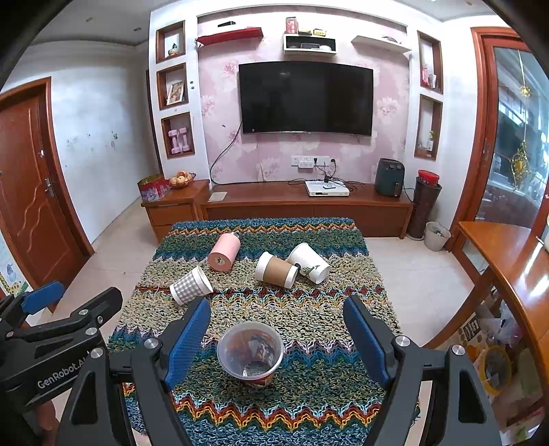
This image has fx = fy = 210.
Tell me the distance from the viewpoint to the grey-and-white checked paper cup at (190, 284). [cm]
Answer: approx. 42.3 cm
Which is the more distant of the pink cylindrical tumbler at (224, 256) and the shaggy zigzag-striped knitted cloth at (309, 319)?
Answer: the pink cylindrical tumbler
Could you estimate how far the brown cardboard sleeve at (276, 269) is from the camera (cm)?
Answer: approx. 45.7 cm
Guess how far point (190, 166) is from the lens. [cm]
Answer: approx. 163.6 cm
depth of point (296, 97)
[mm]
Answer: approx. 1363 mm
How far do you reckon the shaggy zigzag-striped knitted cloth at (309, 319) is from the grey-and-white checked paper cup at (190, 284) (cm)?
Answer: approx. 26.0 cm
